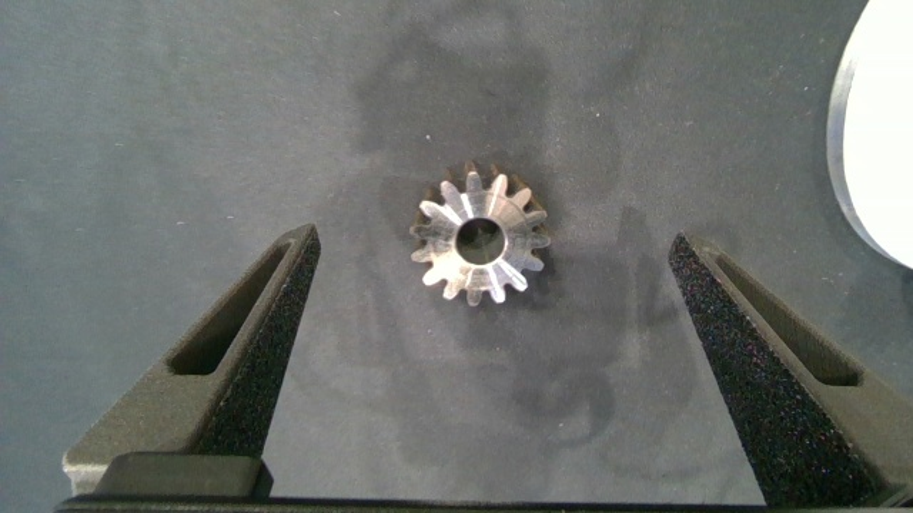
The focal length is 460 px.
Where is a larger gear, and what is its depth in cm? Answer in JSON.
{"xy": [482, 240], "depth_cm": 14.9}
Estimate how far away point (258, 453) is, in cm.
8.8
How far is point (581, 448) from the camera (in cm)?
20.2
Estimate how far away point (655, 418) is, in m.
0.198
